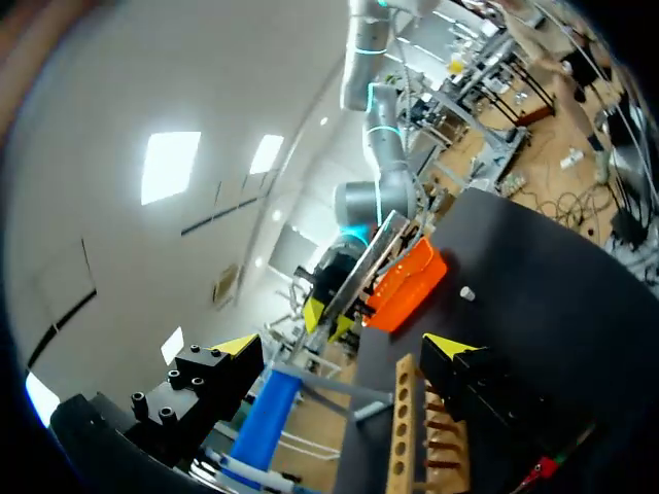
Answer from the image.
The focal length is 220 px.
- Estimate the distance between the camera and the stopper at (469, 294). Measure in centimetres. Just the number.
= 36.3
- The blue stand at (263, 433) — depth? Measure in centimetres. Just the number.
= 27.2
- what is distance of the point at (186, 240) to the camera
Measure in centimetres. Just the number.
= 219.9
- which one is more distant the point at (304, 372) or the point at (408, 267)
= point at (408, 267)
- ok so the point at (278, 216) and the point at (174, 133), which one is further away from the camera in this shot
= point at (278, 216)
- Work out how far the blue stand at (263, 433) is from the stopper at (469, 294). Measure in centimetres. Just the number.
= 45.8
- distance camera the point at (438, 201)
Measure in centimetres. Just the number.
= 215.1
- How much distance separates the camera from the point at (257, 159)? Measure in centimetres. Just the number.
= 273.0
